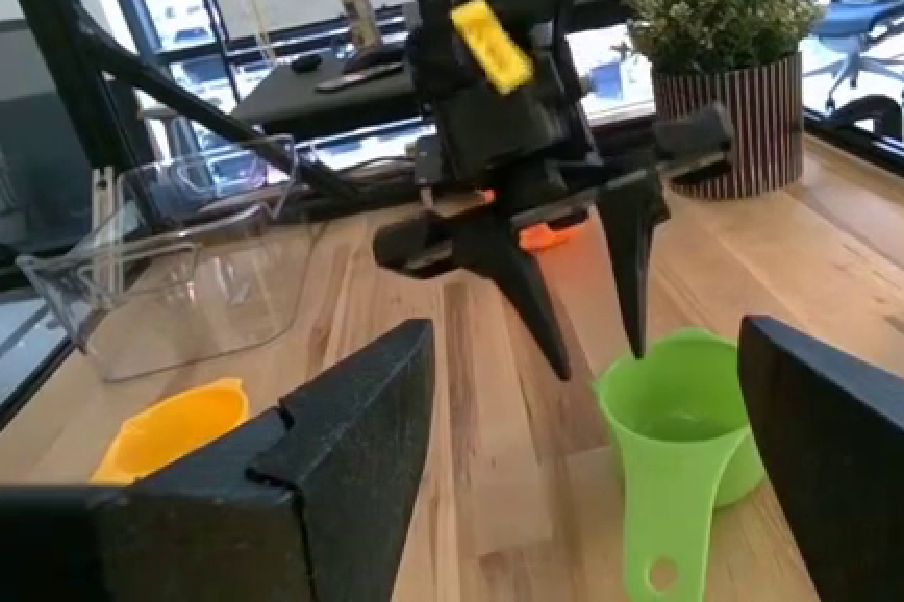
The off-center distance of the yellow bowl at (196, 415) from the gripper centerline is 20.2 cm left.
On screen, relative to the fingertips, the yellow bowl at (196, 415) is lower.
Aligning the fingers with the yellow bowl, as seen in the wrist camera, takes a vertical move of 17.8 cm down.
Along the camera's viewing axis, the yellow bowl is 38.4 cm out.
